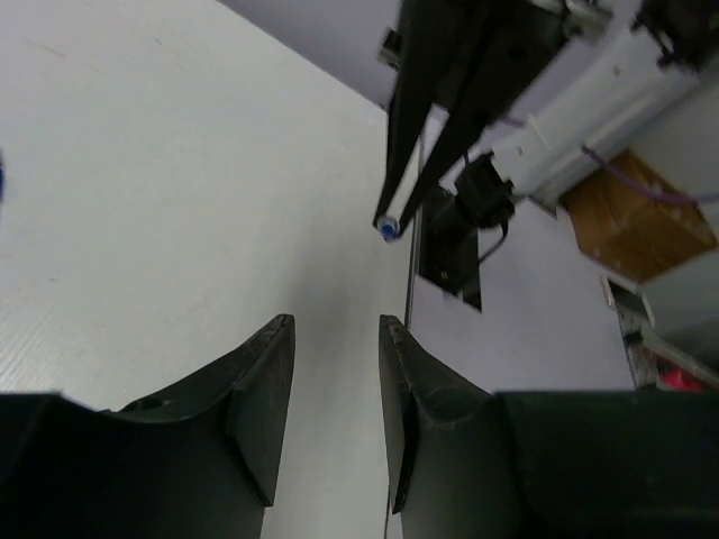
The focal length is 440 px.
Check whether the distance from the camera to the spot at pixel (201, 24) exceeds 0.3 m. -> Yes
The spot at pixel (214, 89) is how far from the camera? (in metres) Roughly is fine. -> 0.56 m
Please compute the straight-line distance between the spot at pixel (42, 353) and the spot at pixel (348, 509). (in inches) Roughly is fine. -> 11 in
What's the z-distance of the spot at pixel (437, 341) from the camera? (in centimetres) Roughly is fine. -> 55 cm
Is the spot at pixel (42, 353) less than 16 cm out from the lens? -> No
